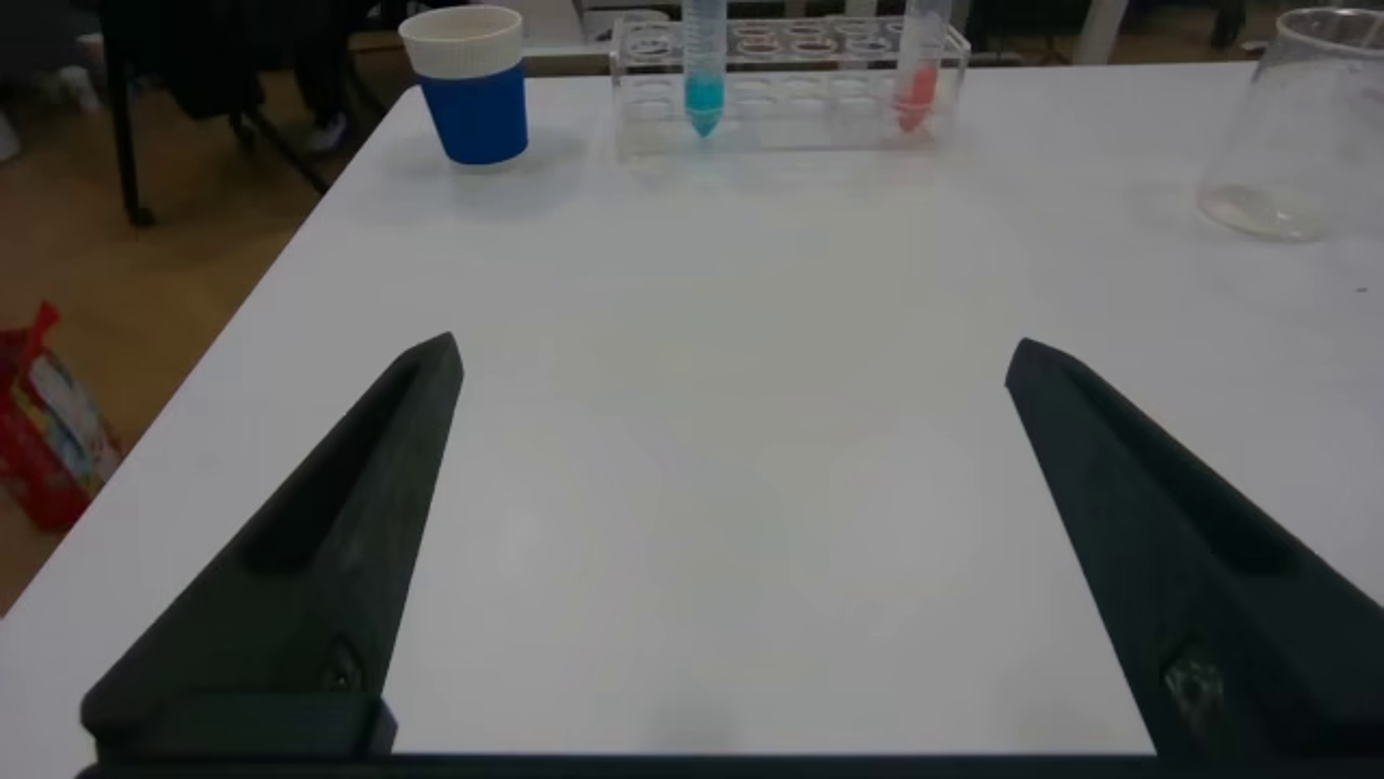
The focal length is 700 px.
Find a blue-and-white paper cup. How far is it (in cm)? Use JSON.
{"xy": [463, 42], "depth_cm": 41.8}
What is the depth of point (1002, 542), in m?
0.262
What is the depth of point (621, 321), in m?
0.364
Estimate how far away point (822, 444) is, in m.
0.299
